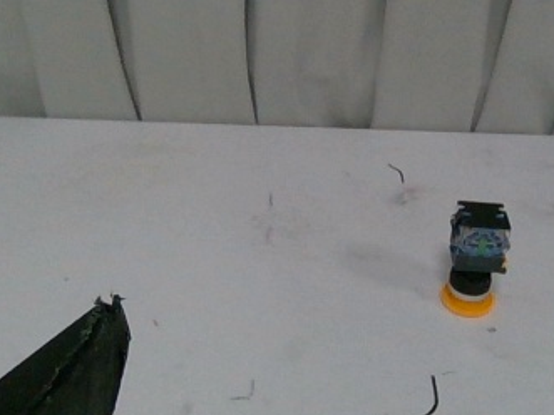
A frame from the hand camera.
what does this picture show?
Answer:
a scuffed white surface with a small black, blue and yellow-orange part standing on the right, a dark gripper finger at the lower left, and pale grey pleated fabric or panels along the back.
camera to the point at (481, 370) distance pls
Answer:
Approximately 16.9 inches
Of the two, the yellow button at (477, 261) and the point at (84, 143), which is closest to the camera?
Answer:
The yellow button at (477, 261)
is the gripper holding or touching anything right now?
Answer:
no, nothing
